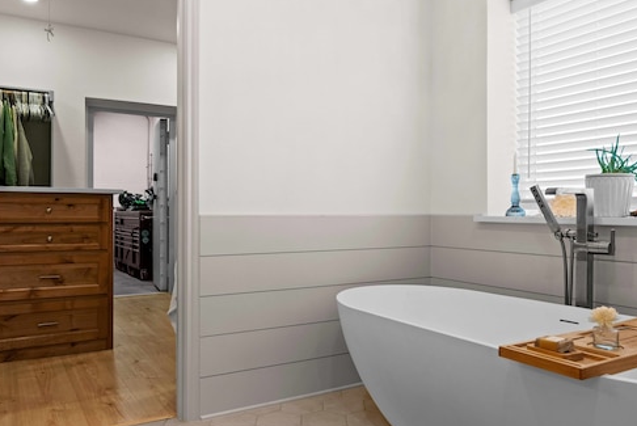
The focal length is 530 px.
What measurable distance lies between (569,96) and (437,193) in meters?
0.80

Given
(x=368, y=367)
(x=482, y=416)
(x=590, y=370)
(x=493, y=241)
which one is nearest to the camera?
(x=590, y=370)

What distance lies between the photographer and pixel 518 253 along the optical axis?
96.5 inches

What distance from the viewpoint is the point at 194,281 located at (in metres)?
2.21

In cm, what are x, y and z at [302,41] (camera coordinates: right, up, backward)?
(-8, 81, -250)

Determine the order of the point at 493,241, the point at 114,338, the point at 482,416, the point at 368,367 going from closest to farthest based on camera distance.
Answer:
1. the point at 482,416
2. the point at 368,367
3. the point at 493,241
4. the point at 114,338

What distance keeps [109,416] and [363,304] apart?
47.3 inches

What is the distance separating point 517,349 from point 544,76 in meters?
1.78

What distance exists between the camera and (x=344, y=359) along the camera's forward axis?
8.47 feet

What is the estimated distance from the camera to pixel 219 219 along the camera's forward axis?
2.26 metres

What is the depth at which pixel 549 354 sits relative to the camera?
4.11ft

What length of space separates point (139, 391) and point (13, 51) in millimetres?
3203

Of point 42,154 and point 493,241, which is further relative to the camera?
point 42,154

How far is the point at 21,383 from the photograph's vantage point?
2677mm

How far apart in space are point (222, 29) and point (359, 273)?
131 centimetres

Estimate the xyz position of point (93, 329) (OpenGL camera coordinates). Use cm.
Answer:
(-141, -73, -328)

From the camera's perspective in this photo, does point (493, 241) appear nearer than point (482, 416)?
No

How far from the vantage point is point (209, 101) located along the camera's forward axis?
7.38 feet

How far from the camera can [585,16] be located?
2.44 meters

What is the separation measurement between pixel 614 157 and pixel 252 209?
1510mm

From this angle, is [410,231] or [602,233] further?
[410,231]

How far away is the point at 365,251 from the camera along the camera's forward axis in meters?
2.67

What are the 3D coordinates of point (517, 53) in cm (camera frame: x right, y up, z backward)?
(102, 82, -274)
